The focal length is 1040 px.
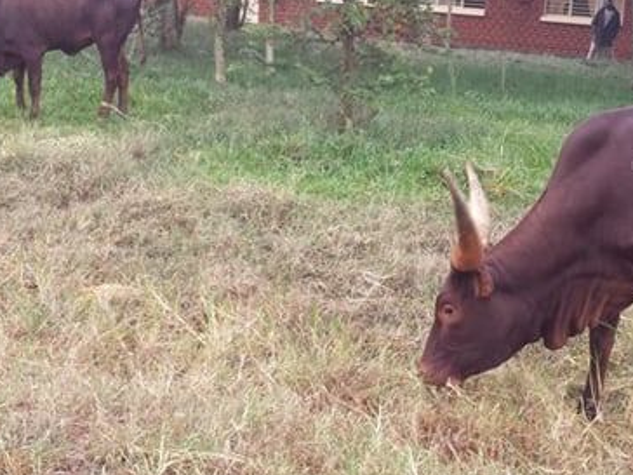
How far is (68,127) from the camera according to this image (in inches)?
383

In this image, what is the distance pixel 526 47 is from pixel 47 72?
1270cm

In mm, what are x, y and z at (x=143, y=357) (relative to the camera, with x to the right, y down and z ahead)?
(-792, 551, 4875)

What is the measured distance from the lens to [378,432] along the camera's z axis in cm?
394

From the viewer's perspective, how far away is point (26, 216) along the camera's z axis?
6.92 metres

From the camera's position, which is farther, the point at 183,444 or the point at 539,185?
the point at 539,185

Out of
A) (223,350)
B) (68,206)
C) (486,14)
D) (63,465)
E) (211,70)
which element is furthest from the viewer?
(486,14)

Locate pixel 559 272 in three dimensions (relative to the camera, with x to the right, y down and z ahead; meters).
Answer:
(0.97, 0.14, 4.10)

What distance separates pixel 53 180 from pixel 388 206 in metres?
2.43

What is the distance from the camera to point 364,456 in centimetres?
377

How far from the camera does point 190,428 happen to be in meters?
3.96

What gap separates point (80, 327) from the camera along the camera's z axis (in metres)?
5.12

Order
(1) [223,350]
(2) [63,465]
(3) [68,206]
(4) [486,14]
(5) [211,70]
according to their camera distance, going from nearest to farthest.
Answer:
(2) [63,465] < (1) [223,350] < (3) [68,206] < (5) [211,70] < (4) [486,14]

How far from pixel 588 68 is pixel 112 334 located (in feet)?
48.7

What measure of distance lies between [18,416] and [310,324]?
1.71 metres

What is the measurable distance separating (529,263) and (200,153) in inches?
197

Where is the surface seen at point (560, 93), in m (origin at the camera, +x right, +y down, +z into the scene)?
(3.42, -2.02, 14.24)

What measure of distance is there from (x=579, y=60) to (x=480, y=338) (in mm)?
17501

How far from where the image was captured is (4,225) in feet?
21.9

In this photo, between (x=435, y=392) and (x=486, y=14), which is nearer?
(x=435, y=392)

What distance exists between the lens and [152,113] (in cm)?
1063

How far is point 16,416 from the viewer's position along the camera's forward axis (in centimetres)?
400
